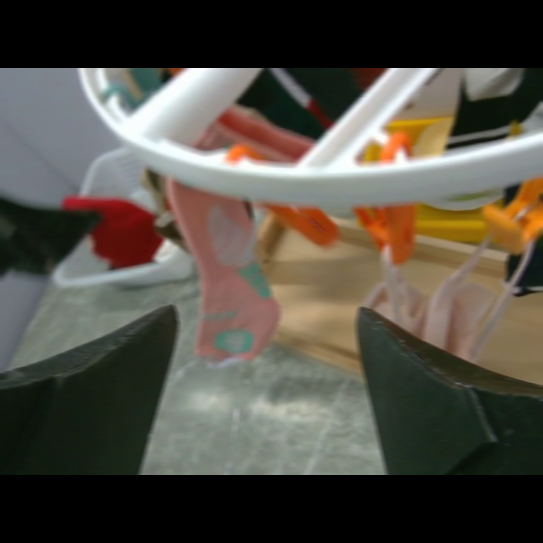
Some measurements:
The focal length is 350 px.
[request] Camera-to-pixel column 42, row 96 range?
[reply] 70.8 centimeters
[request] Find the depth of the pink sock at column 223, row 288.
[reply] 33.5 centimeters
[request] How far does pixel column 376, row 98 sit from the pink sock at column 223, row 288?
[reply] 23.3 centimeters
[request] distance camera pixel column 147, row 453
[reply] 54.0 centimeters
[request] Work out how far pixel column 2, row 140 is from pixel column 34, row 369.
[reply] 91.3 centimeters
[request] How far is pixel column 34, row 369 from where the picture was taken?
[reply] 8.3 centimeters
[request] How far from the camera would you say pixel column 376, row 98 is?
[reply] 13.5 centimeters
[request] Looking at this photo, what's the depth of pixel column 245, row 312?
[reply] 37.2 centimeters
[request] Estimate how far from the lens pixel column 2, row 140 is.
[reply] 76.1 centimeters
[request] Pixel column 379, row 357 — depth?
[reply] 11.4 centimeters
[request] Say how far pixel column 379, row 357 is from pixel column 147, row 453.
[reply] 54.6 centimeters
